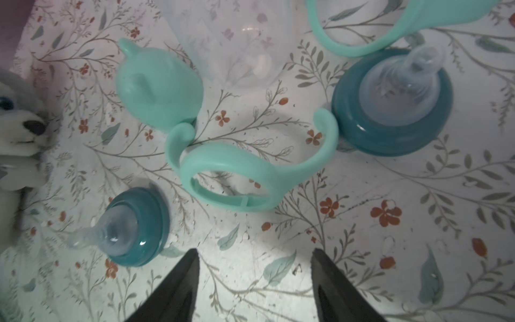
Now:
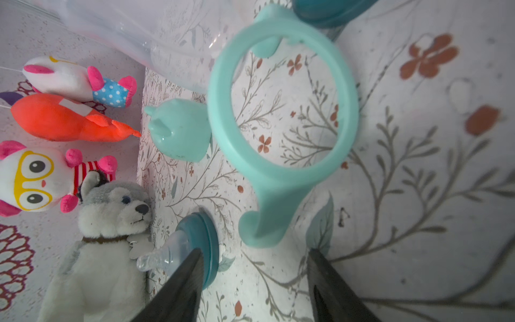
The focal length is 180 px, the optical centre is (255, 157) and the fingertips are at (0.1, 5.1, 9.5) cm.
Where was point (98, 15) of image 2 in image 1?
out of view
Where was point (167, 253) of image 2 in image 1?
[111, 230]
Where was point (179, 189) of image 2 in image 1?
[119, 141]
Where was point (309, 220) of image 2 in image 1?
[272, 259]
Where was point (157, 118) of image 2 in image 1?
[141, 73]
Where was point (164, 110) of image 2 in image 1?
[153, 67]
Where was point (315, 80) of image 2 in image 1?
[323, 166]
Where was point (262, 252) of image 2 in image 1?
[220, 261]
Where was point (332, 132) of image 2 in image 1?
[317, 213]
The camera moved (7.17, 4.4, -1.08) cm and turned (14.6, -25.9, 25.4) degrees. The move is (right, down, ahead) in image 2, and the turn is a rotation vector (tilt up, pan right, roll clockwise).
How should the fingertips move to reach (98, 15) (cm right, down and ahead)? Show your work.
Same point in image 1: out of view, so can't triangulate
Estimated depth ~ 10.8 cm
Right of the camera ~ -9.4 cm
Down from the camera ~ -8.0 cm
Offset = (right, down, depth) - fingertips = (-9.4, -8.0, 10.8) - (0.1, 5.1, 9.5) = (-9.5, -13.1, 1.3) cm
Between the fingers? no
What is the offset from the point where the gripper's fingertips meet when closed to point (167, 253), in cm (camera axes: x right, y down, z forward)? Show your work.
Same point in image 1: (111, 230)
Lens distortion: small
Without the rotation = (111, 230) rotated by (-14.6, 25.9, -25.4) degrees = (250, 309)
Disparity in x = 250 - 167 = 83 px
Pixels from centre = 250 - 255 = -5 px
Depth = (focal length * move right - pixels from centre * move ahead) / disparity = (180 * 7.17 - (-5) * (-1.08)) / 83 = (1290.6 - 5.4) / 83 = 1285.2 / 83 = 15.5 cm
Right of the camera ~ -7.5 cm
Down from the camera ~ 7.6 cm
Offset = (right, down, depth) - fingertips = (-7.5, 7.6, 15.5) - (0.1, 5.1, 9.5) = (-7.6, 2.5, 6.0) cm
Between the fingers? no
